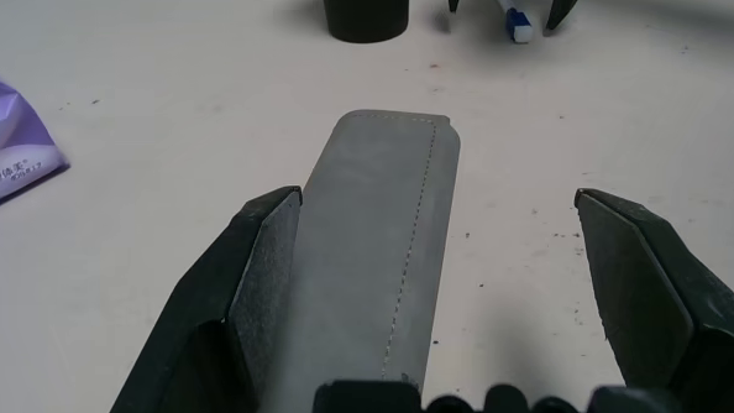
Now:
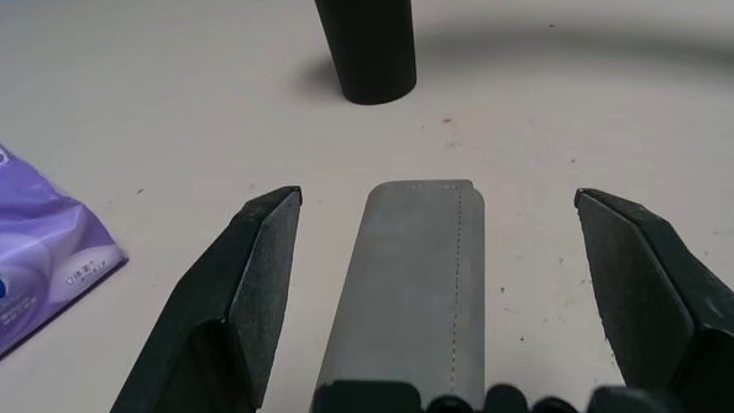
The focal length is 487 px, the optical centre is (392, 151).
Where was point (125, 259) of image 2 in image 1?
[65, 164]
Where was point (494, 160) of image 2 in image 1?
[478, 108]
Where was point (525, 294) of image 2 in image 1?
[492, 242]
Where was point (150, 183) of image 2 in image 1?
[108, 94]
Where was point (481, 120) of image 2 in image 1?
[469, 69]
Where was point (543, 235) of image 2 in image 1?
[519, 186]
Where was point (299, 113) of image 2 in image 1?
[279, 43]
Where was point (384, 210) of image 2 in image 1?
[352, 139]
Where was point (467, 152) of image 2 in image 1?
[450, 98]
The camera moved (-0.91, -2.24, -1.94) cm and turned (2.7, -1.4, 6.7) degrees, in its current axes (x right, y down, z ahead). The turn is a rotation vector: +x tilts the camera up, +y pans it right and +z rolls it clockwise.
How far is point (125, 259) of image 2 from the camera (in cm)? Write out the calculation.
In image 1: (65, 164)
Lens distortion: small
Without the rotation = (65, 164) rotated by (-2.7, 1.4, -6.7) degrees = (86, 224)
Shift in x = 86 − 125 = -39 px
Pixels from centre = 86 − 392 = -306 px
Depth = (focal length × move right − pixels from centre × move ahead) ÷ shift = (487 × (-0.91) − (-306) × (-1.94)) ÷ (-39) = (-443.17 − 593.64) ÷ (-39) = -1036.81 ÷ (-39) = 26.6 cm
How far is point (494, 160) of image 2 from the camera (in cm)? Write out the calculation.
In image 1: (478, 108)
Lens distortion: small
Without the rotation = (478, 108) rotated by (-2.7, 1.4, -6.7) degrees = (486, 120)
Shift in y = 120 − 160 = -40 px
Pixels from centre = 120 − 151 = -31 px
Depth = (focal length × move down − pixels from centre × move ahead) ÷ shift = (487 × (-2.24) − (-31) × (-1.94)) ÷ (-40) = (-1090.88 − 60.14) ÷ (-40) = -1151.02 ÷ (-40) = 28.8 cm
